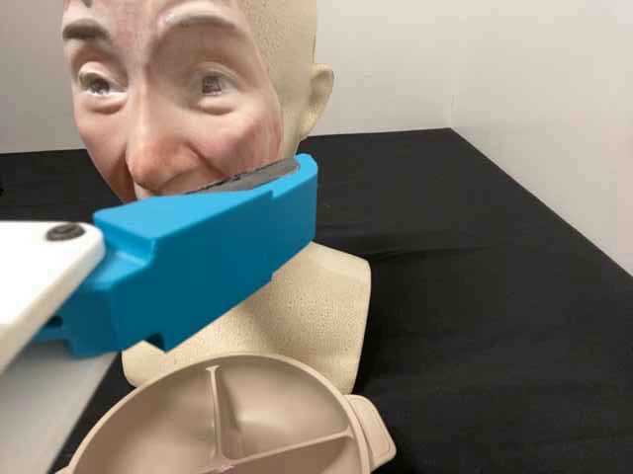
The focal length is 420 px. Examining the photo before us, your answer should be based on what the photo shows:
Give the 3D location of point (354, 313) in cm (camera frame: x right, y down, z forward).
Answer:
(2.7, 7.0, 35.9)

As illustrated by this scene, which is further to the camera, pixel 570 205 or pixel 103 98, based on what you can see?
pixel 570 205

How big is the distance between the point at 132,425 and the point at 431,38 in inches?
34.52

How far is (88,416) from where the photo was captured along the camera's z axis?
1.166 ft

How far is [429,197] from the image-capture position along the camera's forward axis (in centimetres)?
67.0

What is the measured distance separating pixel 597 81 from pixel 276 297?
46.4cm

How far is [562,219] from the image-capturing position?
22.91 inches

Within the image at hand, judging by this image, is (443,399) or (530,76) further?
(530,76)

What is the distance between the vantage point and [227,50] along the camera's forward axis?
211 mm

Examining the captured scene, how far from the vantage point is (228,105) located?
21.9 cm

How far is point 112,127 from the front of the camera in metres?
0.222

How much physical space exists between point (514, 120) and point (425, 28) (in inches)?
12.36

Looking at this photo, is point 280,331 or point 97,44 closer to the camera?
point 97,44

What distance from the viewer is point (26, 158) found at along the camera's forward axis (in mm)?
958

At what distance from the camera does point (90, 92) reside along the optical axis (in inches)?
8.79

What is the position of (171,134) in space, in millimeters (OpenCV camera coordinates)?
(-75, -48, 212)

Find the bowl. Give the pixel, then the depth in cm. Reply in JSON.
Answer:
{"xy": [287, 405], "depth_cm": 31.9}

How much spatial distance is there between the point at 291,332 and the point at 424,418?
121 millimetres
